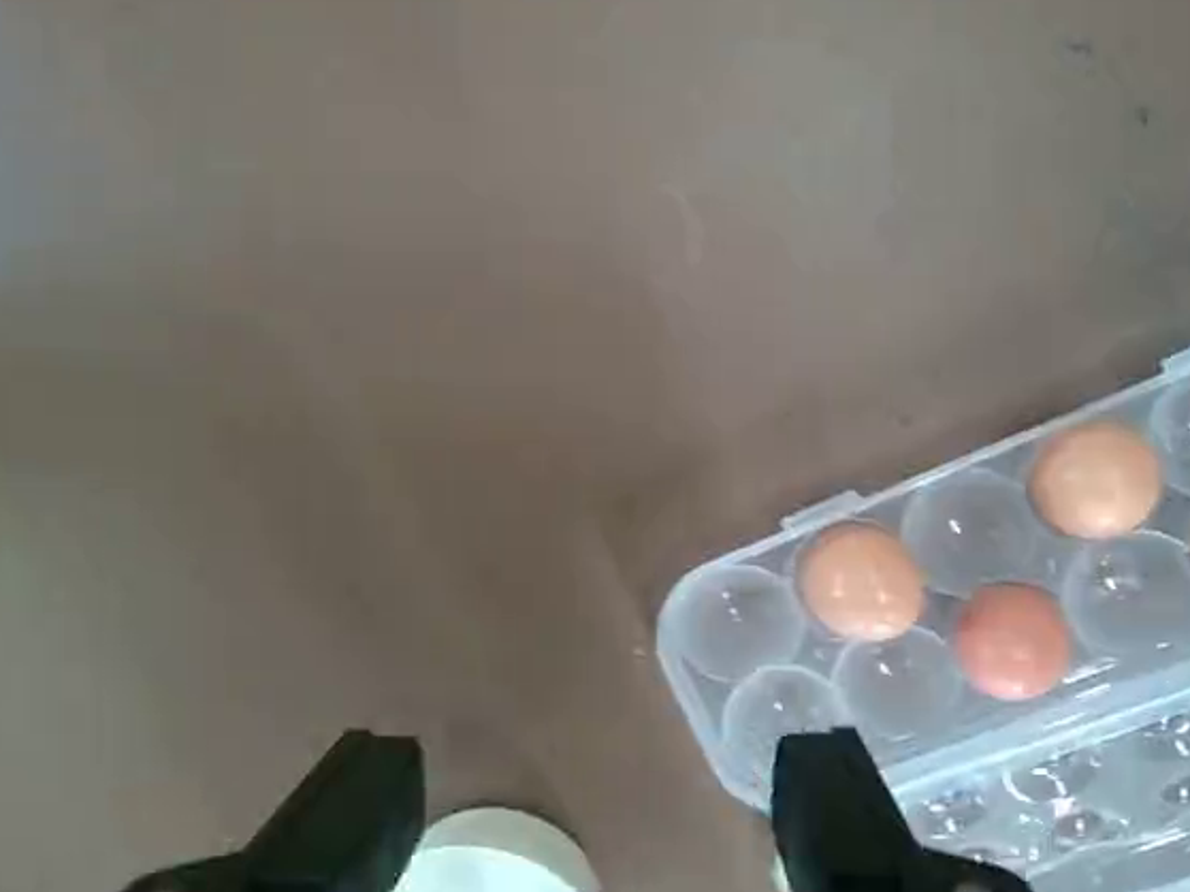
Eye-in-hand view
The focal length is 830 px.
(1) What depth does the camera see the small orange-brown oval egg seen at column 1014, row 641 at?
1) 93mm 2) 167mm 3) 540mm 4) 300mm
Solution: 4
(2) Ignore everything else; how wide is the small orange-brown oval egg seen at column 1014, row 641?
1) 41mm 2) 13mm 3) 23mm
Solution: 1
